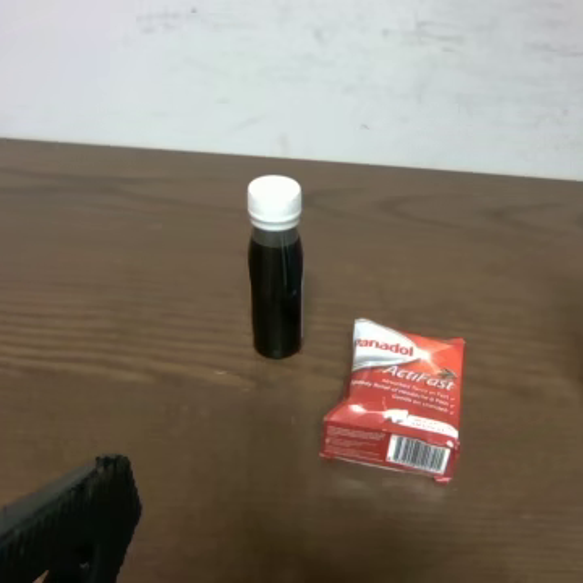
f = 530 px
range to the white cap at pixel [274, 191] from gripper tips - 220 mm
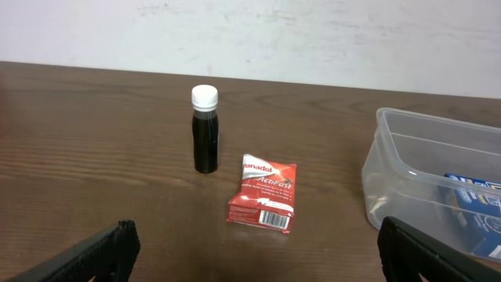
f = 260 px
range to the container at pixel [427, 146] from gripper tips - 349 mm
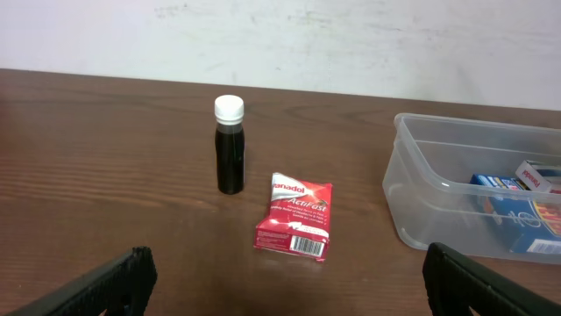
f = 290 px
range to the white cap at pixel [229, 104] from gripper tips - 215 mm
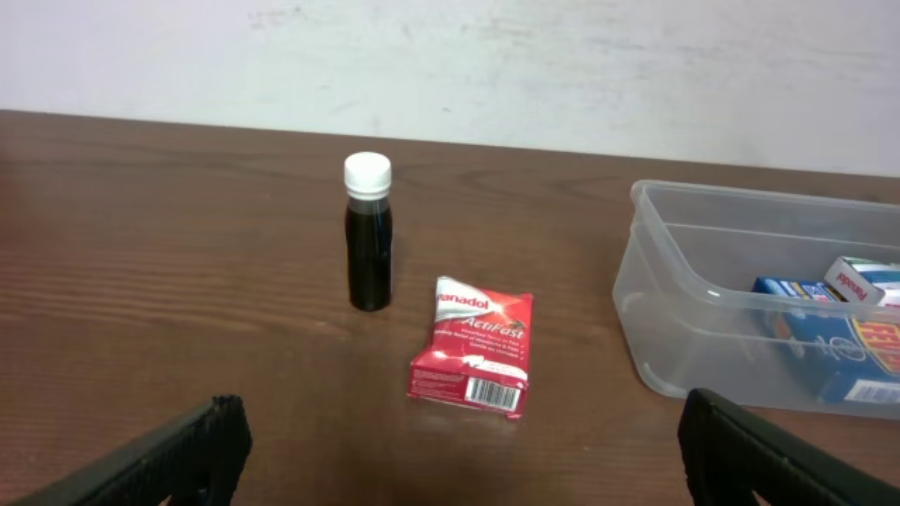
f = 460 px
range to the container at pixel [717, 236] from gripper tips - 313 mm
